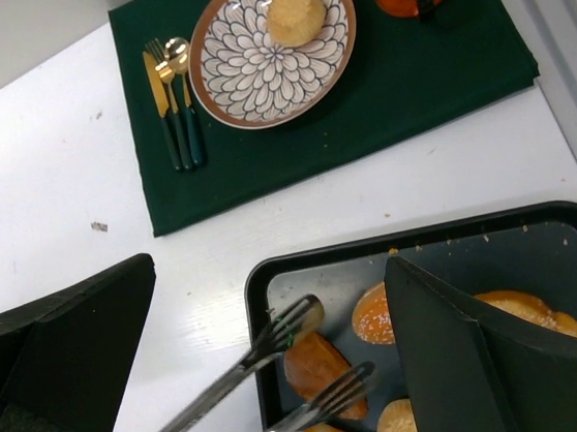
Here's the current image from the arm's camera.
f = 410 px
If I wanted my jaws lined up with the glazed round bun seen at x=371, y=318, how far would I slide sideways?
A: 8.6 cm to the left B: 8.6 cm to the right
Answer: B
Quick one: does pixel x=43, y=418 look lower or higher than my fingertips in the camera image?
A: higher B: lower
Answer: B
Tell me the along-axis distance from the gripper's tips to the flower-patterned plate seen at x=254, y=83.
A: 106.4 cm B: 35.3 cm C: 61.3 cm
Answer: B
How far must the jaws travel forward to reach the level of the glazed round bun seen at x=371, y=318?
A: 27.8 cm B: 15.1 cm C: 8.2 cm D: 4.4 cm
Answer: C
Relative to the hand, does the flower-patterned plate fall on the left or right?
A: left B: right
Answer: A
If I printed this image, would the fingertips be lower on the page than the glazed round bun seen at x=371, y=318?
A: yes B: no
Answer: B
